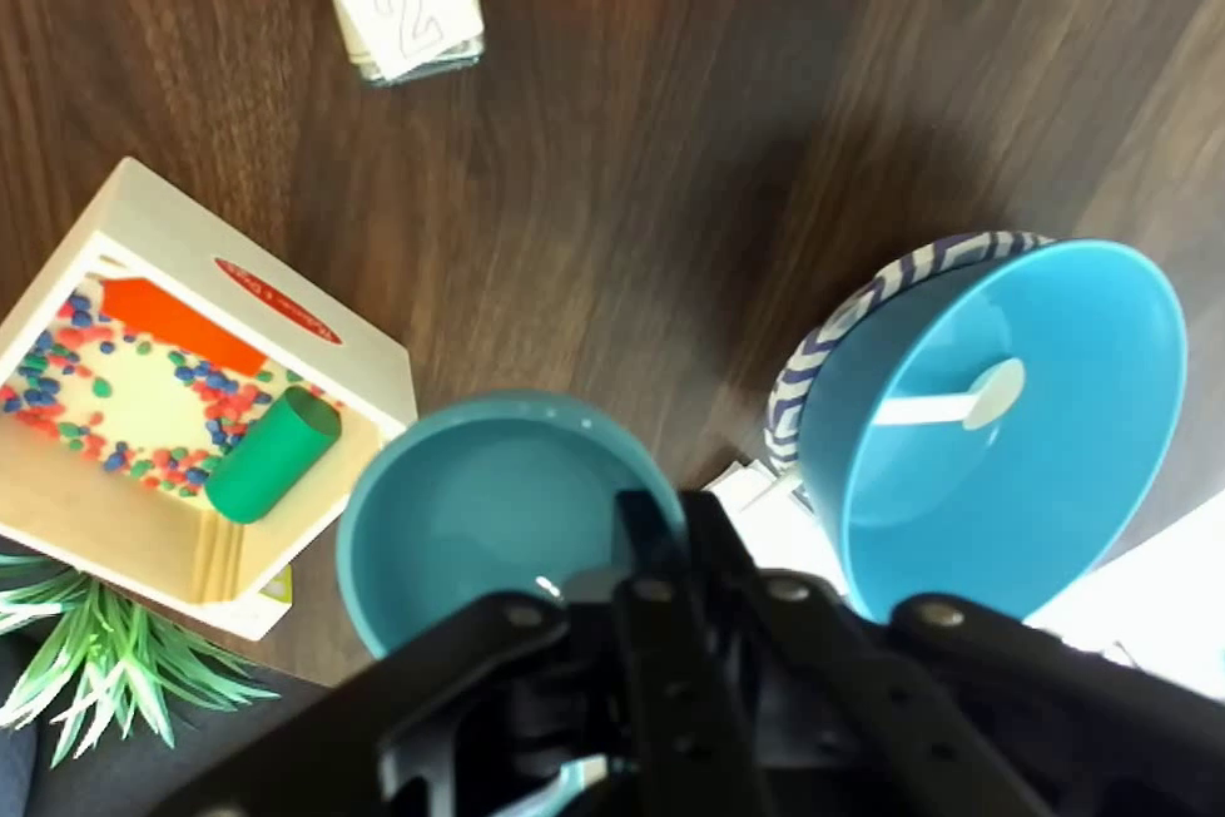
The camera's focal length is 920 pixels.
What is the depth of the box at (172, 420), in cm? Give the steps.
Physical size ≈ 14.5 cm
Endpoints: (74, 565), (281, 262)
Apparent size = √((281 − 74)² + (565 − 262)²) = 367 px
Depth = focal length × physical size ÷ apparent size = 920 × 14.5 ÷ 367 = 36.3 cm
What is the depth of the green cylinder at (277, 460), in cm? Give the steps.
Physical size ≈ 2.9 cm
Endpoints: (247, 432), (297, 479)
Apparent size = √((297 − 247)² + (479 − 432)²) = 69 px
Depth = focal length × physical size ÷ apparent size = 920 × 2.9 ÷ 69 = 38.7 cm
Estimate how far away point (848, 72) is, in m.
0.351
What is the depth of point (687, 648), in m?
0.107
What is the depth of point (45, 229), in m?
0.341
